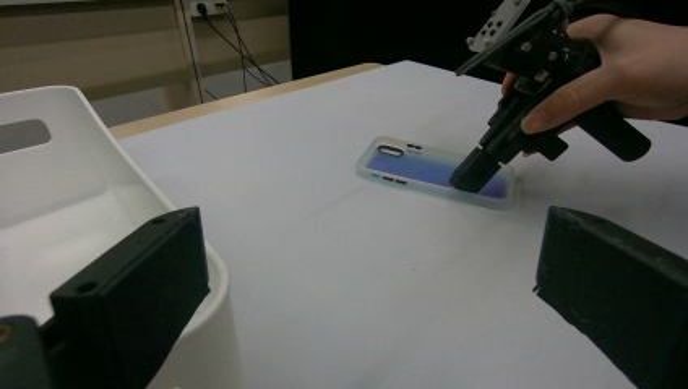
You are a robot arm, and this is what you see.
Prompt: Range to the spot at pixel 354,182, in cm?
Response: Roughly 34.4 cm

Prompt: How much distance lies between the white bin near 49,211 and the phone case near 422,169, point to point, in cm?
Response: Roughly 33.7 cm

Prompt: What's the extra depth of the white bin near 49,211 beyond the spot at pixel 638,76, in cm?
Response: Roughly 6.0 cm

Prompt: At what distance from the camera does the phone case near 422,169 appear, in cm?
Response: Roughly 36.6 cm

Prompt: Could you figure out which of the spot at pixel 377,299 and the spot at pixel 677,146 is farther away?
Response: The spot at pixel 677,146

